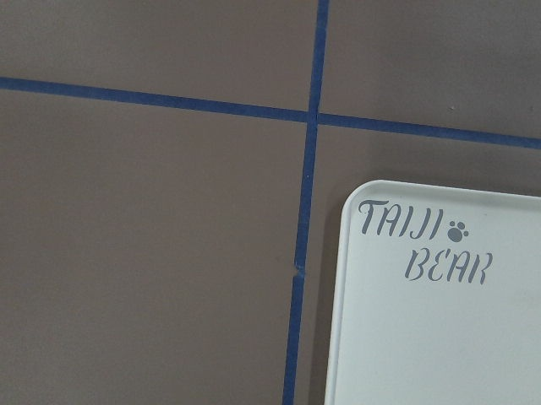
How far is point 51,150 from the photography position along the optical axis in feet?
1.08

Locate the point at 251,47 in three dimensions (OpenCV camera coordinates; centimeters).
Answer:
(-1.7, -13.8, 34.4)

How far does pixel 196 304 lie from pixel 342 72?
242mm

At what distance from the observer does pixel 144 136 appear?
1.102 ft

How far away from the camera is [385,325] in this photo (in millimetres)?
349

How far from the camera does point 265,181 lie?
344mm

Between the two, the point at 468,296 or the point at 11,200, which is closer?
the point at 11,200

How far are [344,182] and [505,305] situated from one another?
0.19 m

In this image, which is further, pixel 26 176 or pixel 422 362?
pixel 422 362

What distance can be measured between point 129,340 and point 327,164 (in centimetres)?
22.7

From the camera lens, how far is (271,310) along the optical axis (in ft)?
1.12

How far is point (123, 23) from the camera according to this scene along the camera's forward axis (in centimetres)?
33.5

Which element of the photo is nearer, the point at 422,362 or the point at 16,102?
the point at 16,102

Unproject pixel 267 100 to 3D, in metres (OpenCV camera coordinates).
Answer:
(-0.003, -0.091, 0.345)

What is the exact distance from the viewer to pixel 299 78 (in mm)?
348

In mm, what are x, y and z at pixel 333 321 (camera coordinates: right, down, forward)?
(54, 102, 342)

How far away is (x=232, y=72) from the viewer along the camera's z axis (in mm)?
343

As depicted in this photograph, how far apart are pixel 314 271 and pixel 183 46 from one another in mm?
226

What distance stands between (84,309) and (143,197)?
105 mm

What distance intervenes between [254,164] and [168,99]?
9.2cm

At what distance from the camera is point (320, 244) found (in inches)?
13.68
